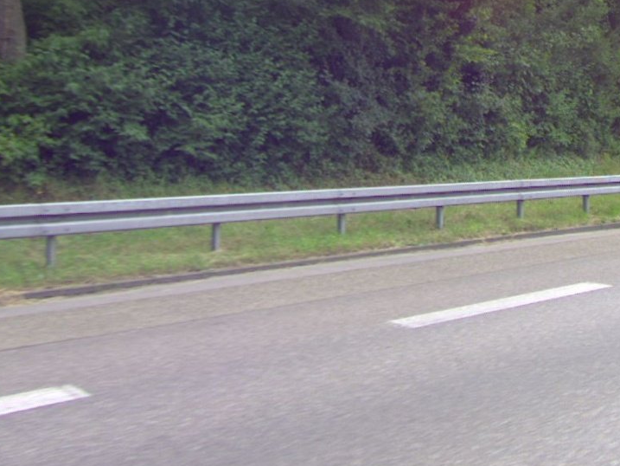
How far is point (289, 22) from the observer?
14.7 metres

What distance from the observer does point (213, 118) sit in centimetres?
1273

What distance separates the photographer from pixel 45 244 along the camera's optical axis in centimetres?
962

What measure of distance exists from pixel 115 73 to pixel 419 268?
5.11m

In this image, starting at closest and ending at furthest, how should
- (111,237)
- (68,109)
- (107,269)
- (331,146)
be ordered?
1. (107,269)
2. (111,237)
3. (68,109)
4. (331,146)

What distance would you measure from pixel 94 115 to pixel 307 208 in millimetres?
3437

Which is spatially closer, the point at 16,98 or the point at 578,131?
the point at 16,98

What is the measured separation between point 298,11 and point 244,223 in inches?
185

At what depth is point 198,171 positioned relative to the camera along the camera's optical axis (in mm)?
13645

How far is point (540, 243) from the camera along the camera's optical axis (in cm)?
1220

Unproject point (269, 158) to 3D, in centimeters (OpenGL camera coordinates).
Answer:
(-69, 123, -1446)

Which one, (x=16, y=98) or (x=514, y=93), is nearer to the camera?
(x=16, y=98)

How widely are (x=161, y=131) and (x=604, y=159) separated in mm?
13082

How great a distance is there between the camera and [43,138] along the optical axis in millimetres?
12057

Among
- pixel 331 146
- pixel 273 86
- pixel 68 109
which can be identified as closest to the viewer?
pixel 68 109

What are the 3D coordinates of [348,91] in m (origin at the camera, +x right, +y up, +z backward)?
(0.67, 2.38, -14.85)

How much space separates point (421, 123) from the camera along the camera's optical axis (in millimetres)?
17100

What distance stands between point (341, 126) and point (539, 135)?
7.45 metres

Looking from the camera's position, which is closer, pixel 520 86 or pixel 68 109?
pixel 68 109

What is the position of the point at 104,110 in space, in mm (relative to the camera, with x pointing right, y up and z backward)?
(-2886, 1650, -11868)

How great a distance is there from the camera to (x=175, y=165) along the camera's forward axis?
13.1 m

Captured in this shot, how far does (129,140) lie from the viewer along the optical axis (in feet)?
40.1

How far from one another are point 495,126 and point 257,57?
700 cm
